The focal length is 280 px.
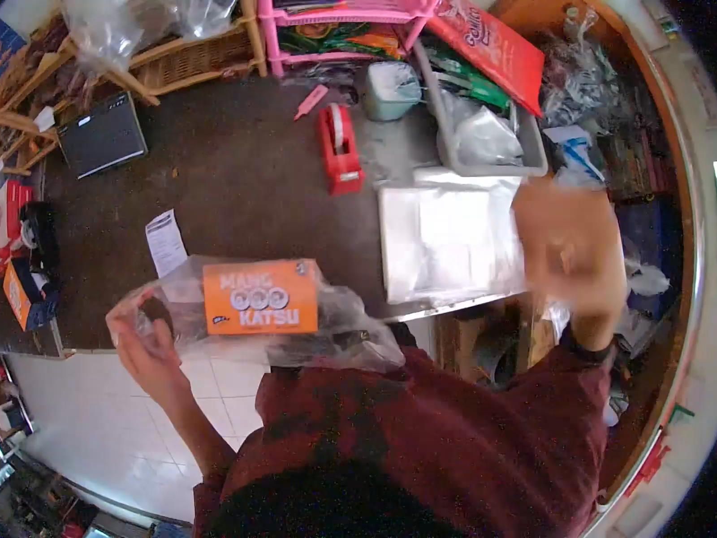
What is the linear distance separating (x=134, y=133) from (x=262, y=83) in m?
0.298

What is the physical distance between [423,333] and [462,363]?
0.991ft

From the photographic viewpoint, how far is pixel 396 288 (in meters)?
0.536

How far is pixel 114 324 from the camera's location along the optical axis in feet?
0.554

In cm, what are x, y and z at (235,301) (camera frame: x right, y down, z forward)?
(-18.4, 4.9, 38.4)

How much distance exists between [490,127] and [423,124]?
152 millimetres

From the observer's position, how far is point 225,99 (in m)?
0.464

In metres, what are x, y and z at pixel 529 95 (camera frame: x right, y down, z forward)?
(0.418, -0.403, 0.459)

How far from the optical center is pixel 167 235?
0.457m

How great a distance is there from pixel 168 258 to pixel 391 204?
1.500 ft

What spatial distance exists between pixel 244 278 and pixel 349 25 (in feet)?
1.777

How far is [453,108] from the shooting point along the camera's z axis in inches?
18.21

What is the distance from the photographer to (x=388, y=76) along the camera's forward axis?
429 millimetres

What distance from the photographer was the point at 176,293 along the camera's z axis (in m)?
0.468

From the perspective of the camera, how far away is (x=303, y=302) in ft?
1.312

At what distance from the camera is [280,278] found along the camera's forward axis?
0.397 meters

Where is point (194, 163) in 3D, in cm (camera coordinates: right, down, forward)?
(-34.6, -22.7, 47.9)
